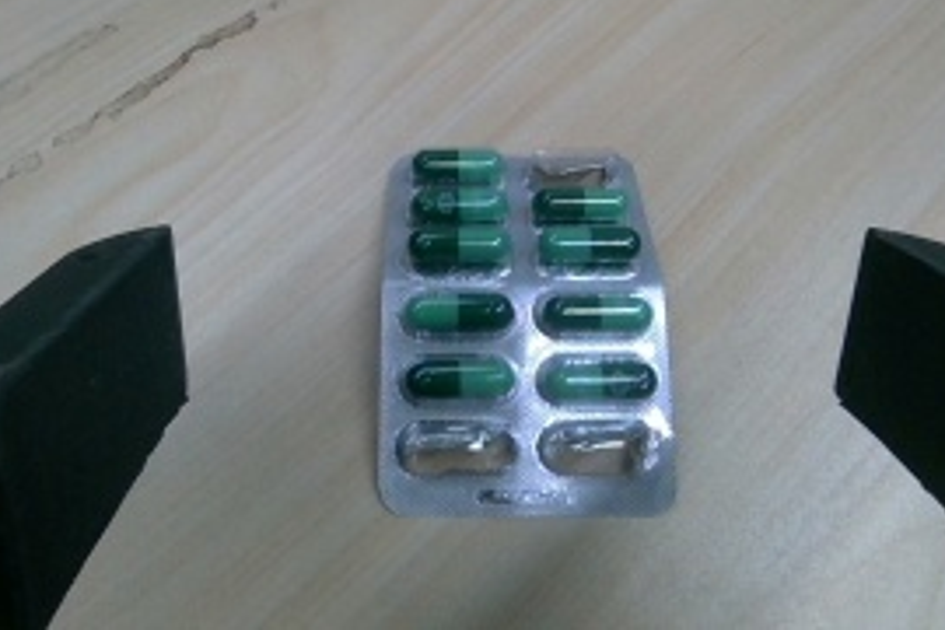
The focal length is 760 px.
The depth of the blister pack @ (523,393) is 15 cm.
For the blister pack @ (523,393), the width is 6 cm.
